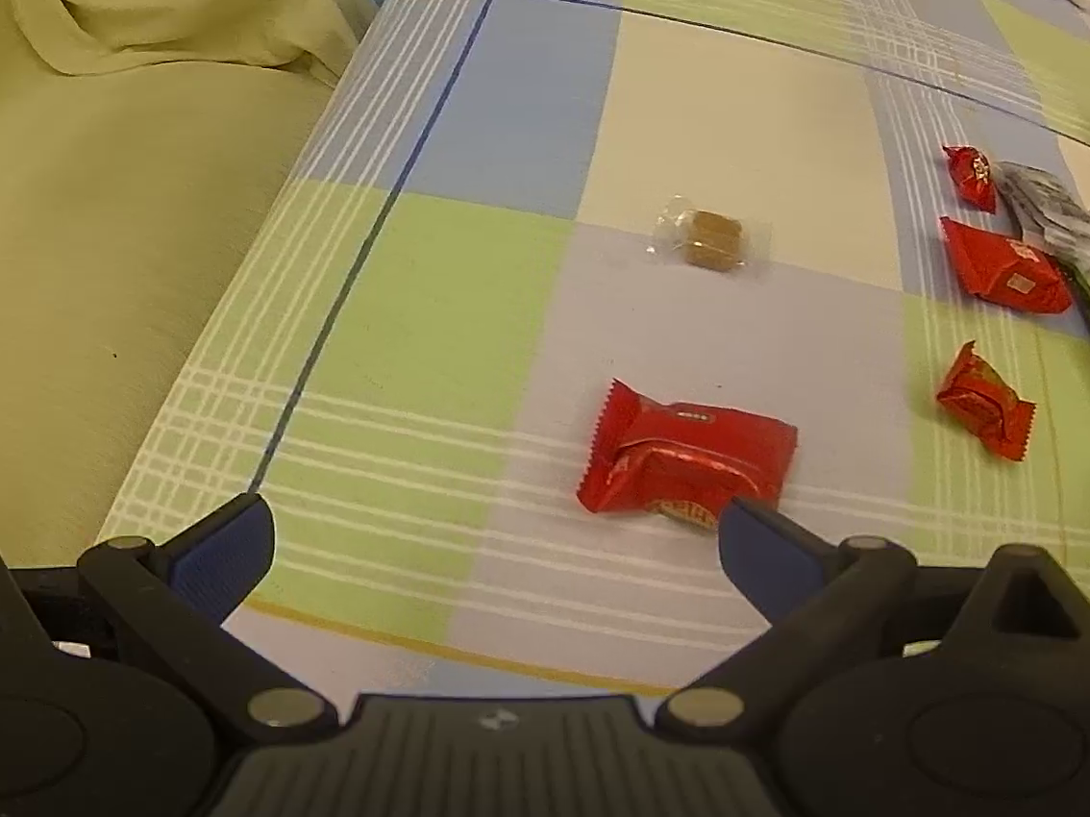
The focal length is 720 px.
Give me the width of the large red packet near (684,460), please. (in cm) 3.7 centimetres
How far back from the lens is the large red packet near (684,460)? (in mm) 203 millimetres
